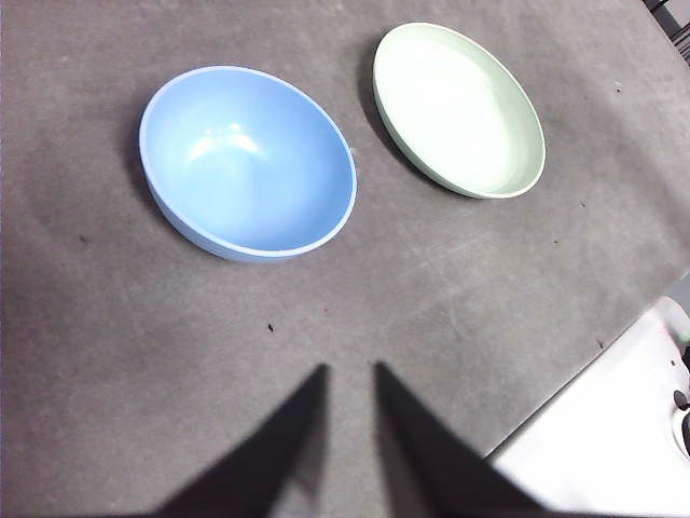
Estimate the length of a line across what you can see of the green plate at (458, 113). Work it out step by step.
Real size: about 20.0 cm
Edges: (383, 38), (530, 186)
Size in the image = sqrt((530 - 383)^2 + (186 - 38)^2) = 209 px
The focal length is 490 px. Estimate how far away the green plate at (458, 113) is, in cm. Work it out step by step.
Distance = focal length * real size / size in the image = 490 * 20.0 / 209 = 46.9 cm
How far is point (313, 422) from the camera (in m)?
0.093
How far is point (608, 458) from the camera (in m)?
0.412
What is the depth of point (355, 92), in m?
0.452
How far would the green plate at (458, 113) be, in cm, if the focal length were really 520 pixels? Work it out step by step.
Distance = focal length * real size / size in the image = 520 * 20.0 / 209 = 49.8 cm
